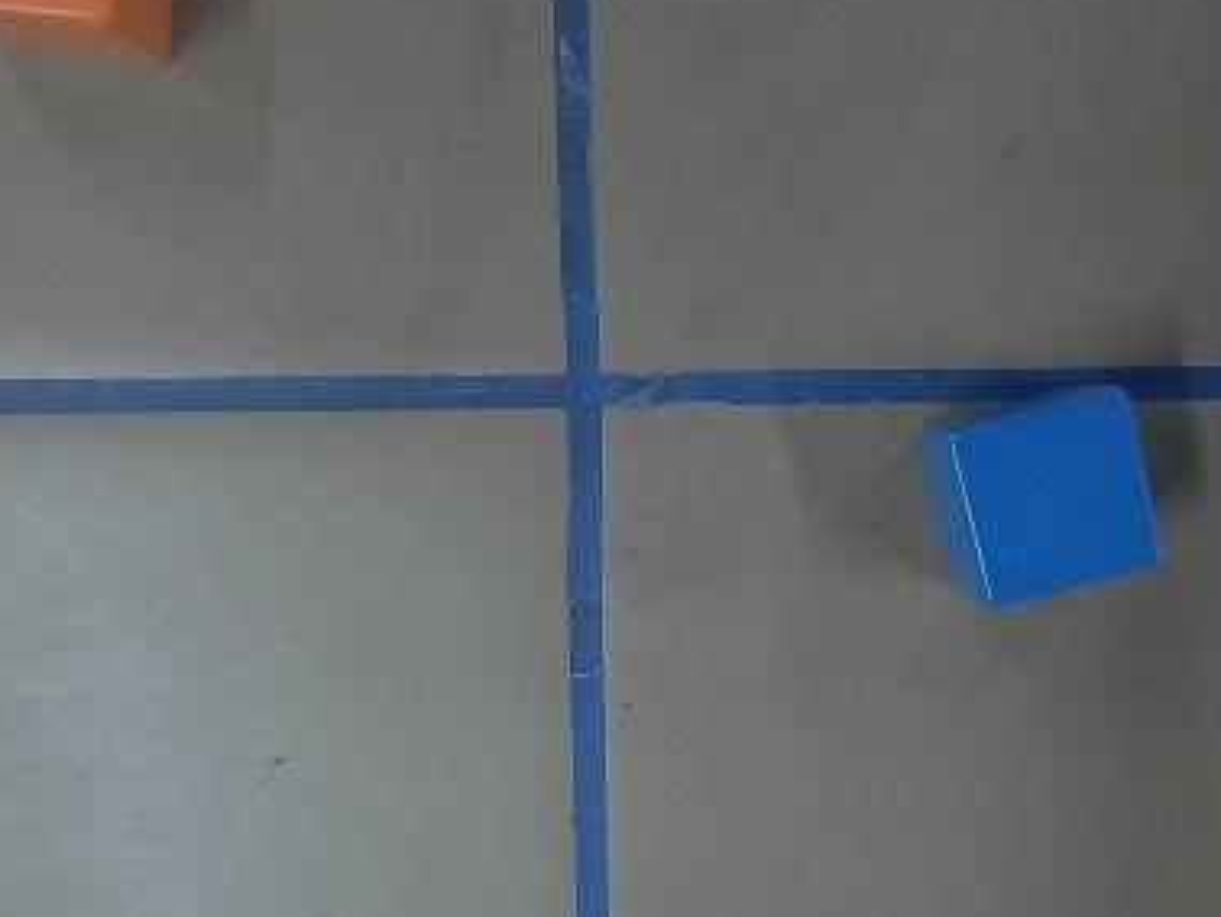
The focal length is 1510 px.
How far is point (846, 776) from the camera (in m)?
0.465
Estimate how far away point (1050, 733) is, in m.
0.465
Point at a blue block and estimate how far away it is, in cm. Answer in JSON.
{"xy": [1038, 487], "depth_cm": 40.1}
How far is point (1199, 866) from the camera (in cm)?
47.4
